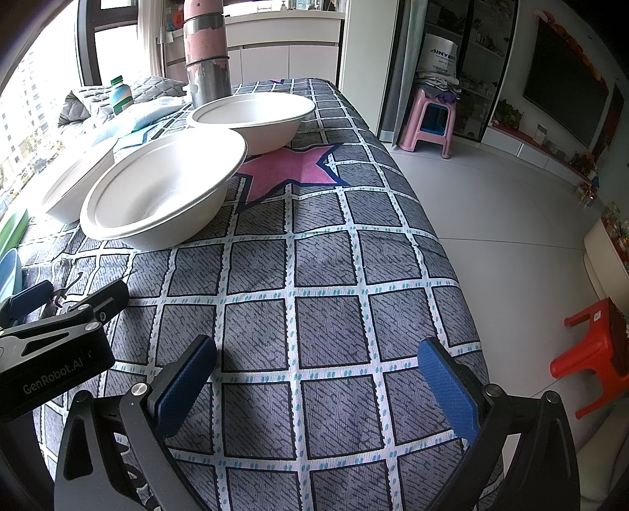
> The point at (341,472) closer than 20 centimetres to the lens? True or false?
True.
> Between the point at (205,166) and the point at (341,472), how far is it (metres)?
0.247 metres.
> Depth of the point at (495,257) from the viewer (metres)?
0.960 metres.
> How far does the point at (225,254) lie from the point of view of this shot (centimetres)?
15.9 centimetres.
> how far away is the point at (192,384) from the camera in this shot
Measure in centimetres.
8.3 centimetres.
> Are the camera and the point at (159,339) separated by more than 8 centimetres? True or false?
True.
